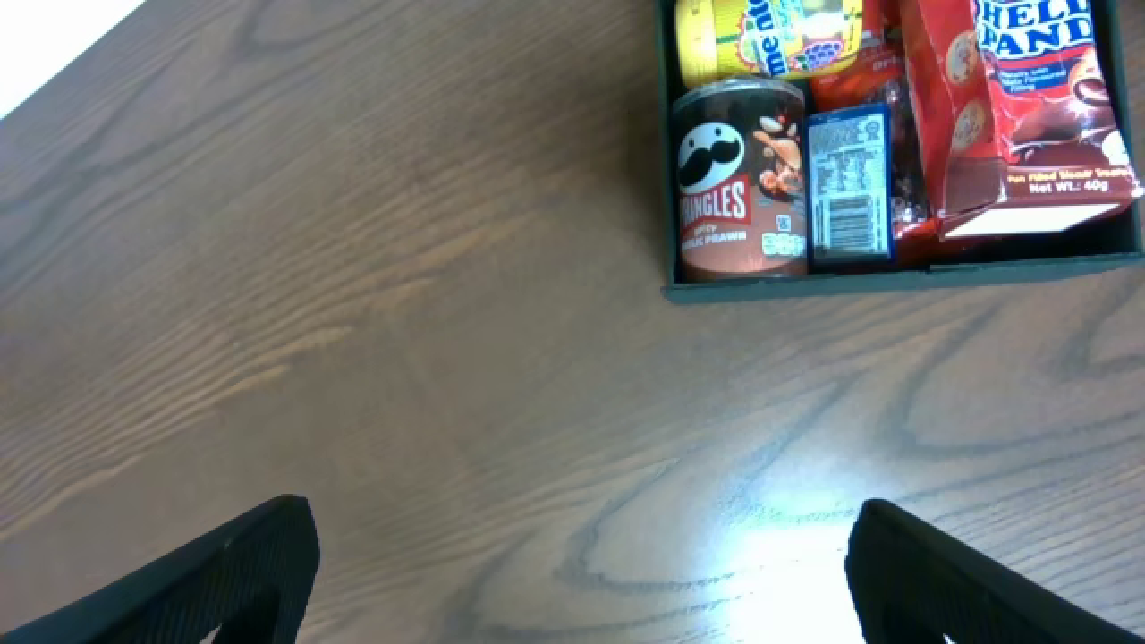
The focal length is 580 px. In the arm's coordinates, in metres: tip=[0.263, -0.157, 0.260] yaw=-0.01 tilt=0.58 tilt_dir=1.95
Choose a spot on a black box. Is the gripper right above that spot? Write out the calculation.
Black box: at (1099, 247)
Spot straight below the gripper: (682, 411)
Offset right in the image: about 0.183 m
Offset up in the image: about 0.080 m
Image right, in the arm's axes = (cos(yaw), sin(yaw)) = (cos(-0.01), sin(-0.01)) = (1.000, -0.010)
Image up, in the arm's axes = (-sin(yaw), cos(yaw)) = (0.010, 1.000)
Move = offset right * image right + offset up * image up = 0.183 * (1.000, -0.010) + 0.080 * (0.010, 1.000) = (0.184, 0.078) m
Goal = tip + move = (0.263, -0.157) + (0.184, 0.078) = (0.447, -0.079) m
Distance to move = sqrt(0.184^2 + 0.078^2) = 0.200 m
Lined up (within 0.02 m)? 0.200 >= 0.02, so no
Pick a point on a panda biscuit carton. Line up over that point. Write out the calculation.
Panda biscuit carton: at (1027, 170)
Spot straight below the gripper: (682, 411)
Offset right in the image: about 0.142 m
Offset up in the image: about 0.104 m
Image right, in the arm's axes = (cos(yaw), sin(yaw)) = (cos(-0.01), sin(-0.01)) = (1.000, -0.010)
Image up, in the arm's axes = (-sin(yaw), cos(yaw)) = (0.010, 1.000)
Move = offset right * image right + offset up * image up = 0.142 * (1.000, -0.010) + 0.104 * (0.010, 1.000) = (0.143, 0.103) m
Goal = tip + move = (0.263, -0.157) + (0.143, 0.103) = (0.406, -0.054) m
Distance to move = sqrt(0.143^2 + 0.103^2) = 0.176 m
Lined up already (within 0.02 m)? 0.176 >= 0.02, so no
